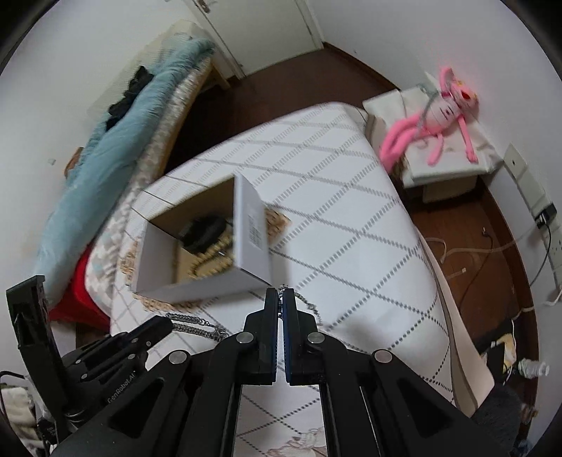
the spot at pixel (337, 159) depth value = 29 cm.
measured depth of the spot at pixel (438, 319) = 16 cm.
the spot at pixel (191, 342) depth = 26 cm.
